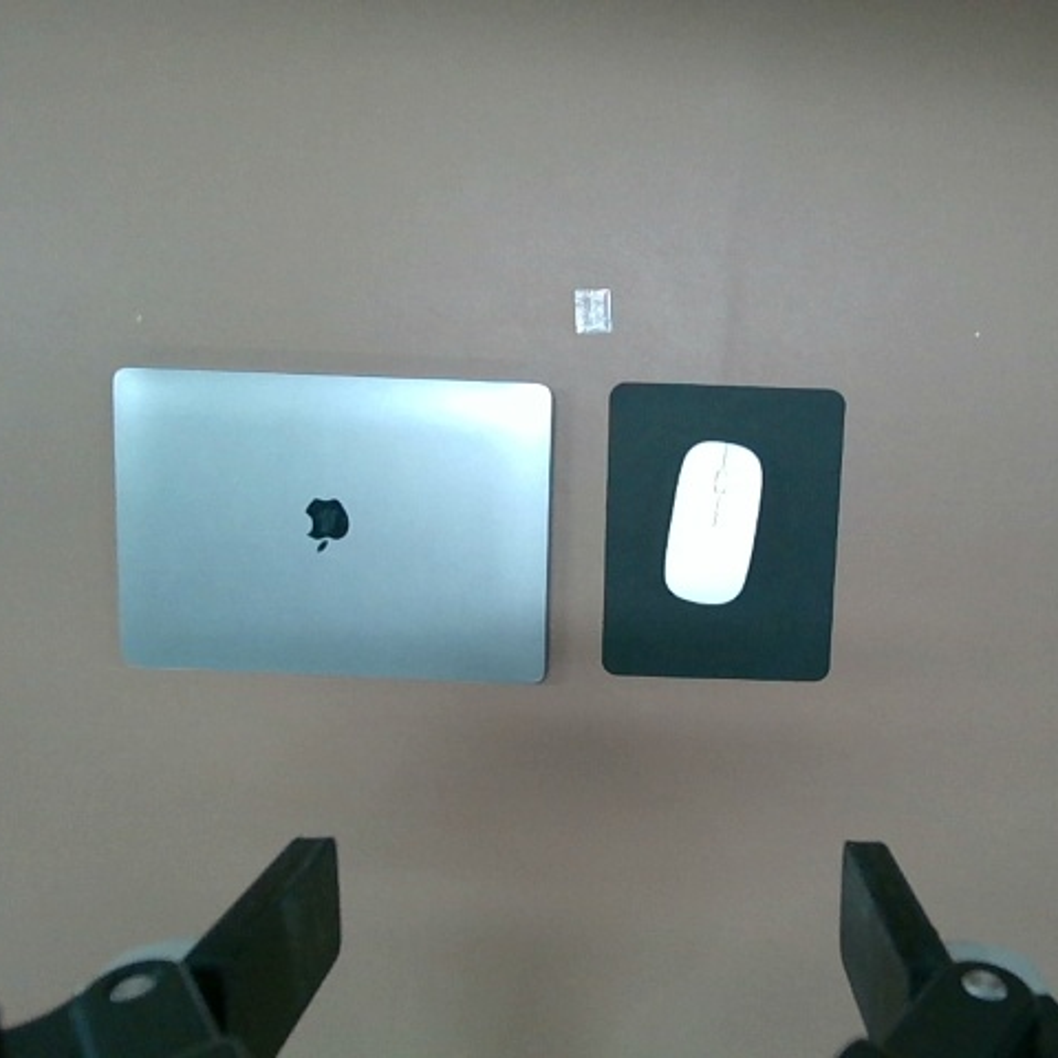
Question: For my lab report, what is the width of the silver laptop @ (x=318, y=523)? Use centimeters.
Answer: Approximately 20.8 cm.

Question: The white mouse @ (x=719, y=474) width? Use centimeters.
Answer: Approximately 5.7 cm.

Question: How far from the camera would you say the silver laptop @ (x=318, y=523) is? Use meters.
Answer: Approximately 0.595 m.

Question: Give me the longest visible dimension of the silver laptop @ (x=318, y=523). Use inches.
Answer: Approximately 12.0 in.

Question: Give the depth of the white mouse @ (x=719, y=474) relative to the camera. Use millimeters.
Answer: Approximately 599 mm.

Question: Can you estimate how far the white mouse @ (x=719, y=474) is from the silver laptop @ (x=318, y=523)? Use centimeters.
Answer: Approximately 28.2 cm.

